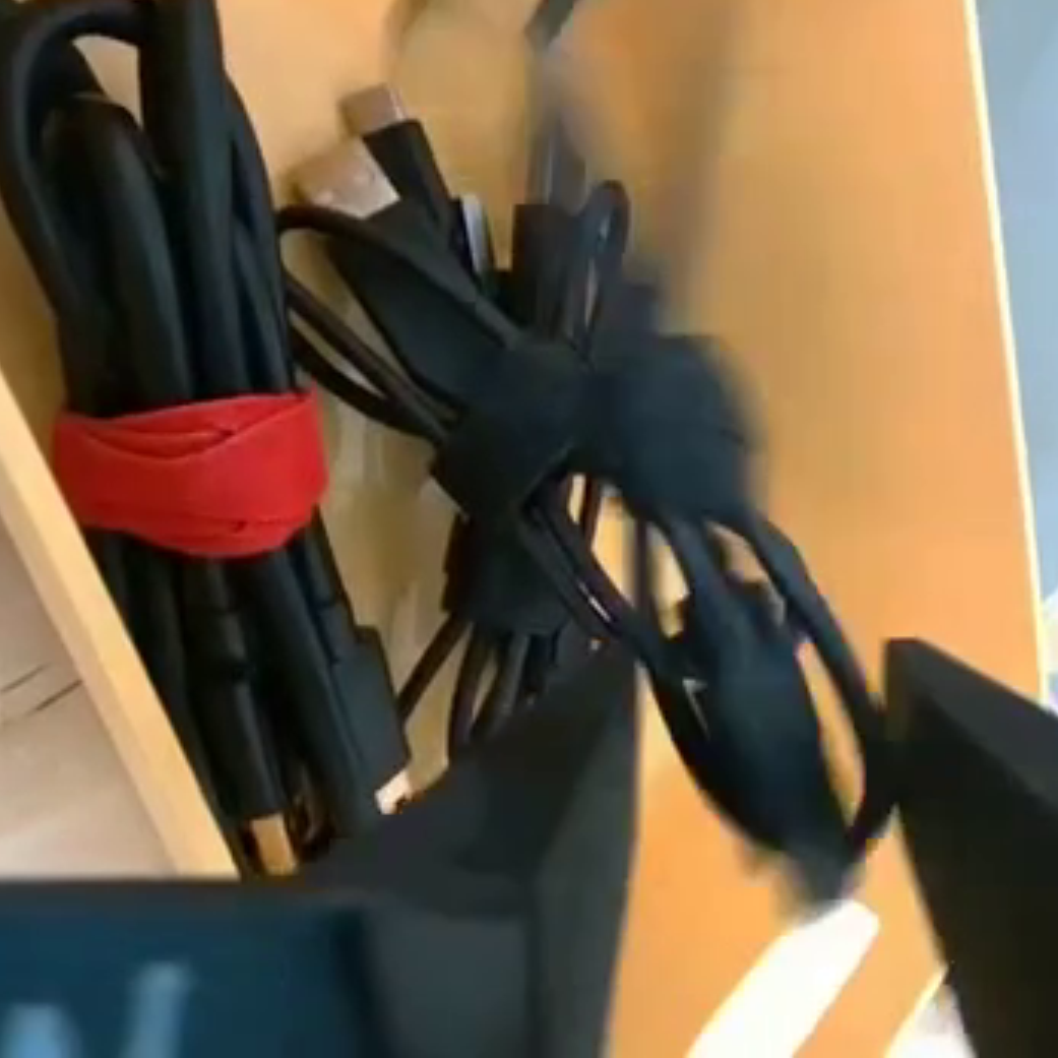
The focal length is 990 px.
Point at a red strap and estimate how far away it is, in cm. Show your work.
Pixel: (193, 477)
Opposite edges: (183, 408), (197, 554)
Size in the image = sqrt((197 - 183)**2 + (554 - 408)**2) = 147 px
Actual size ~ 1.7 cm
Distance from the camera = focal length * actual size / size in the image = 990 * 1.7 / 147 = 11.4 cm
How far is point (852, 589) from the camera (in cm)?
20.4
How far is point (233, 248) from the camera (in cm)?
11.8
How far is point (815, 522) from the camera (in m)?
0.202
